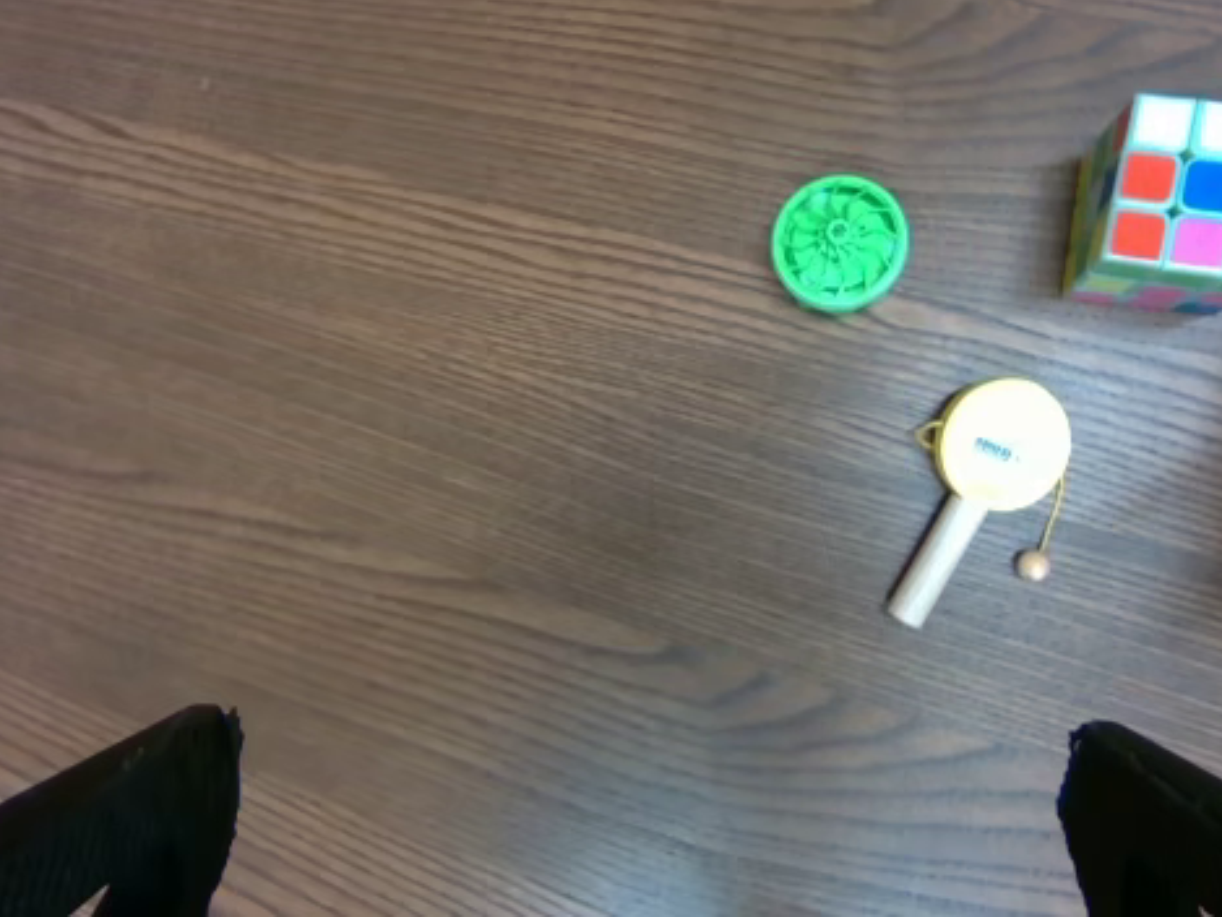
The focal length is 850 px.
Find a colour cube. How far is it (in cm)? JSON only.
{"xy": [1194, 178], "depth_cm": 26.8}
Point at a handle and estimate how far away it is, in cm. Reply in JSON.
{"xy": [957, 522], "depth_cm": 31.9}
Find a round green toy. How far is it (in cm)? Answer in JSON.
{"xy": [842, 225], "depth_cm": 32.0}
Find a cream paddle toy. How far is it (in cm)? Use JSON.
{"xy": [999, 438], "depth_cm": 31.6}
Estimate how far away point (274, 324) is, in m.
0.397
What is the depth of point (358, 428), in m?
0.387
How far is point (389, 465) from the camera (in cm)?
38.3
